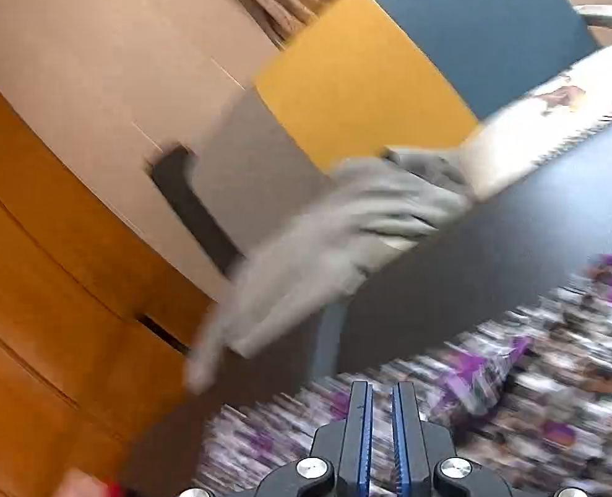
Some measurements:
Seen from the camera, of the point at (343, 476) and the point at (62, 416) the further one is the point at (62, 416).
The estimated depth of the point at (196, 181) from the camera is 119.6 centimetres.
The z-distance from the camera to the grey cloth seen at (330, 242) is 82.5 centimetres.
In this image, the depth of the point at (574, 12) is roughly 65.5 centimetres.
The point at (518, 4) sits 70.4 centimetres from the camera.
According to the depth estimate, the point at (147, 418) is 111.1 centimetres from the camera.
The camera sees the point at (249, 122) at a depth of 103.8 centimetres.
